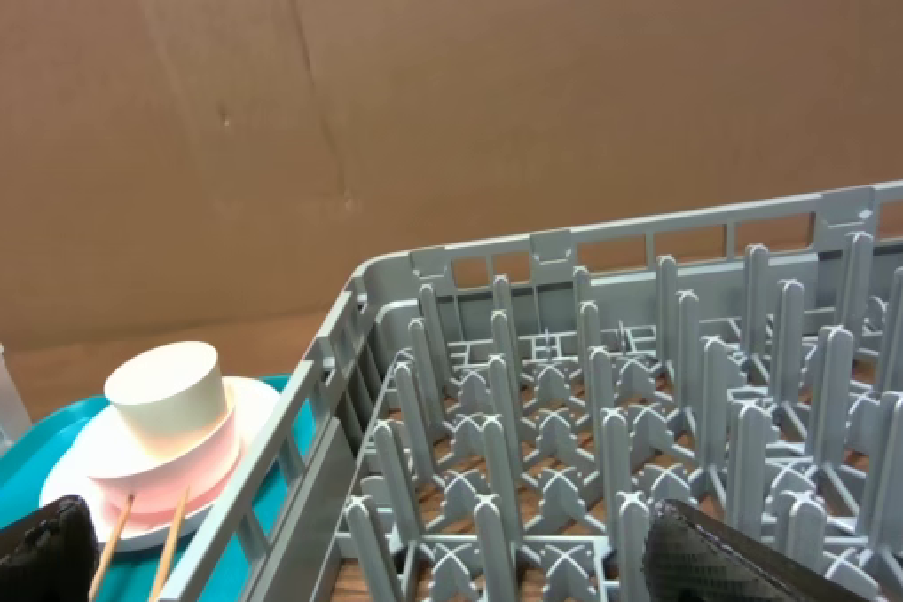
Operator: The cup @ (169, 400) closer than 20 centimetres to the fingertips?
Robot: No
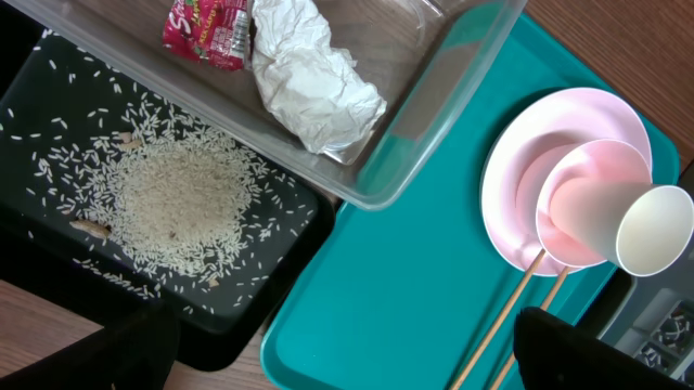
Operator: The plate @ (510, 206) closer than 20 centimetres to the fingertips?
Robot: No
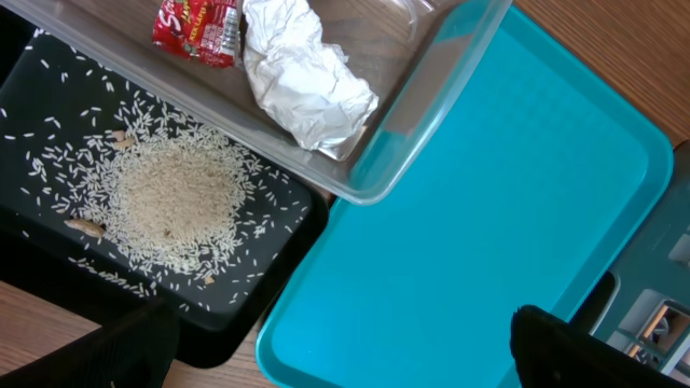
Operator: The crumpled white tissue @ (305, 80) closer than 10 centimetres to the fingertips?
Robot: No
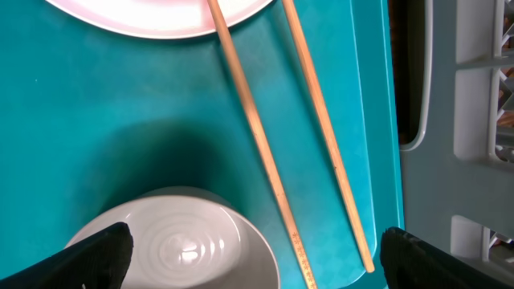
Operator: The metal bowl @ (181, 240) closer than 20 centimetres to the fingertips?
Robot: Yes
